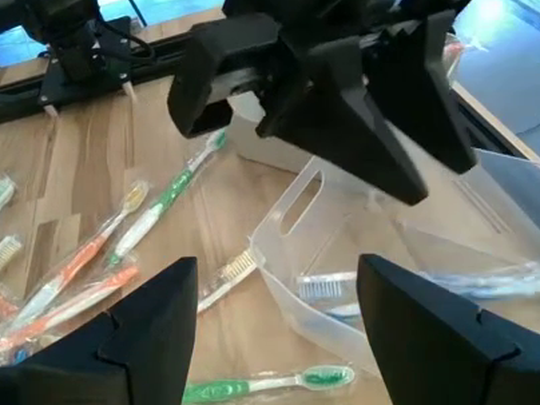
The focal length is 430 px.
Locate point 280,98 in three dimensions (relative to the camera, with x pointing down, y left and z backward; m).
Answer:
(-0.045, -0.004, -0.187)

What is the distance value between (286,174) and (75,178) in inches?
8.96

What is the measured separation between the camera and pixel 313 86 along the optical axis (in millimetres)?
184

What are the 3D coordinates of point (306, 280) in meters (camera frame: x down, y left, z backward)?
(0.055, -0.025, -0.310)

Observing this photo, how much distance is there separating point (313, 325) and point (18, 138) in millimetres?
459

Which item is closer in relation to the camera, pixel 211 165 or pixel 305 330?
pixel 305 330

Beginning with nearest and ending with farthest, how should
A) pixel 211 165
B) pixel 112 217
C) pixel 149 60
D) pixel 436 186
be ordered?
pixel 436 186
pixel 112 217
pixel 211 165
pixel 149 60

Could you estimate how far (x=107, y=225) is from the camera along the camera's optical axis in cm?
39.0

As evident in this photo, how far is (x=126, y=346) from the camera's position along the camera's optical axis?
2.40 inches

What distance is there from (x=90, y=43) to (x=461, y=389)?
582 mm

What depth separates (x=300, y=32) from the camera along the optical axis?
17.6 cm

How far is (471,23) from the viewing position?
222.1cm

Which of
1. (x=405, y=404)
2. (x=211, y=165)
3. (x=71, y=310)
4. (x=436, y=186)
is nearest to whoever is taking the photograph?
(x=405, y=404)

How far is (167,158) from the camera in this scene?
17.69 inches

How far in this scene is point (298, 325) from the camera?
0.931 feet

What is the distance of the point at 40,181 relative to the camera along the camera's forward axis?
1.500ft

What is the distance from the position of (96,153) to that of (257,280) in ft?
0.862

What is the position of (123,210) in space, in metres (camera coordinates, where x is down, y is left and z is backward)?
(0.008, 0.139, -0.402)

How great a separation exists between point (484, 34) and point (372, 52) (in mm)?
2259

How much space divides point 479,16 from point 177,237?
2405 millimetres

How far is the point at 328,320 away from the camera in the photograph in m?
0.249

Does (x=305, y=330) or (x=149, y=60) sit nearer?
(x=305, y=330)

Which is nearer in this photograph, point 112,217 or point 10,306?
point 10,306
